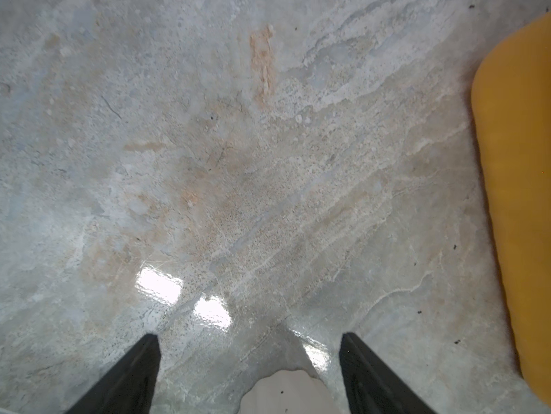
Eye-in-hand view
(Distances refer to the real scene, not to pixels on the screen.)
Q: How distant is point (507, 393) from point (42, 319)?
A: roughly 43.3 cm
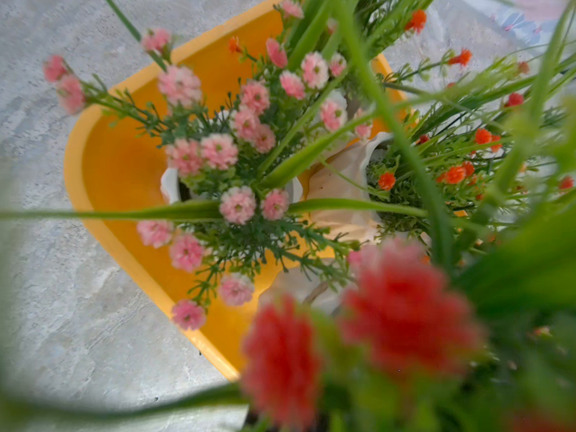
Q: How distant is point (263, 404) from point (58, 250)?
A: roughly 22.0 cm
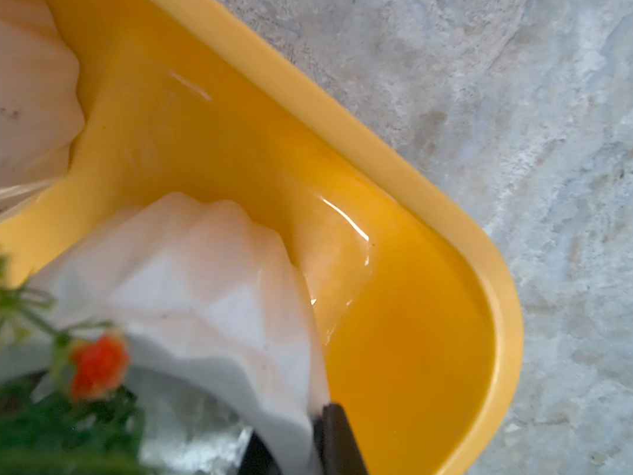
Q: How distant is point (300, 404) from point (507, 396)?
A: roughly 5.5 cm
